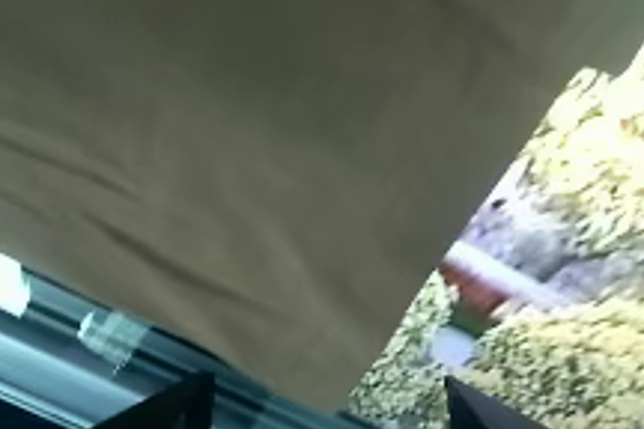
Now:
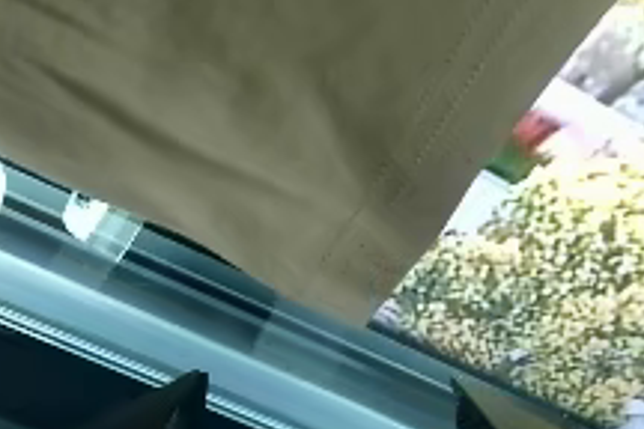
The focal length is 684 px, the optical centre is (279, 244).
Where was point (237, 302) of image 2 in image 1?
[230, 393]
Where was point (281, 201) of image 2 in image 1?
[264, 313]
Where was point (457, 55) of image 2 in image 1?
[384, 214]
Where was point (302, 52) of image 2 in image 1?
[277, 210]
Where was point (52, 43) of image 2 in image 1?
[97, 200]
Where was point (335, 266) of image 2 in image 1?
[307, 364]
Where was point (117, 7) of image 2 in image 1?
[146, 178]
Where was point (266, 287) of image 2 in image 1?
[254, 381]
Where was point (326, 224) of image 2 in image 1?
[299, 332]
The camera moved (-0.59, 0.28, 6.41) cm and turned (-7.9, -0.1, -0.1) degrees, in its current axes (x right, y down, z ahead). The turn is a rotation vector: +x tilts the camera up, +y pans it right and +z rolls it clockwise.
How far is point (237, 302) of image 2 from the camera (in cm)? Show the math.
In image 1: (230, 393)
Lens distortion: small
Corrected for the turn = (230, 393) rotated by (7.9, 0.1, 0.1) degrees = (232, 296)
Parallax in y = 296 − 302 = -6 px, too small to triangulate
Estimated depth ≈ 24.9 cm
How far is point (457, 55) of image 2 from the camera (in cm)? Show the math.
In image 1: (384, 214)
Lens distortion: small
Corrected for the turn = (384, 214) rotated by (7.9, 0.1, 0.1) degrees = (387, 118)
Parallax in x = 387 − 457 = -70 px
Pixels from centre = 387 − 279 = 108 px
Depth = (focal length × move right − pixels from centre × move ahead) / parallax = (684 × (-0.59) − 108 × 6.41) / (-70) = (-403.56 − 692.28) / (-70) = -1095.84 / (-70) = 15.7 cm
